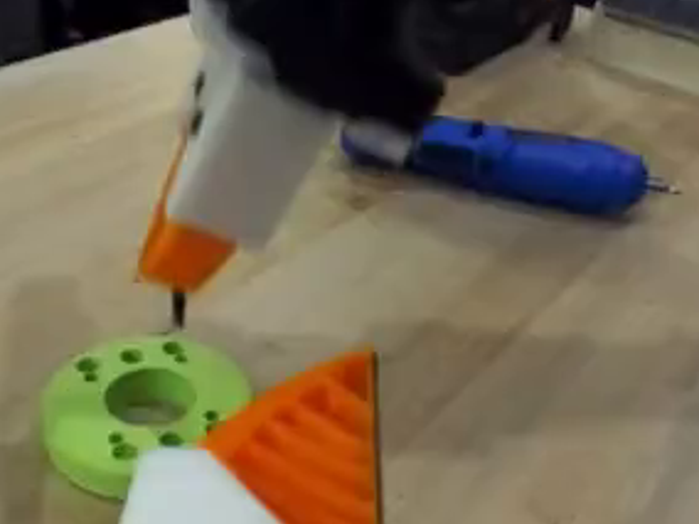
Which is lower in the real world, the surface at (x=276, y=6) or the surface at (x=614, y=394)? The surface at (x=614, y=394) is lower.
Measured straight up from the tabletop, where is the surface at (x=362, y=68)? Its height is 191 millimeters.
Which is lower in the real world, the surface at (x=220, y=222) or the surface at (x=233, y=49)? It's the surface at (x=220, y=222).
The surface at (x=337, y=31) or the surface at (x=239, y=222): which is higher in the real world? The surface at (x=337, y=31) is higher.
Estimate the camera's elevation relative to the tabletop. It's 284 millimeters up.
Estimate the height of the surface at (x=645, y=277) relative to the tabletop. Its height is 0 millimeters.
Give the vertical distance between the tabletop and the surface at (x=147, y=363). Its height is 20 millimeters.
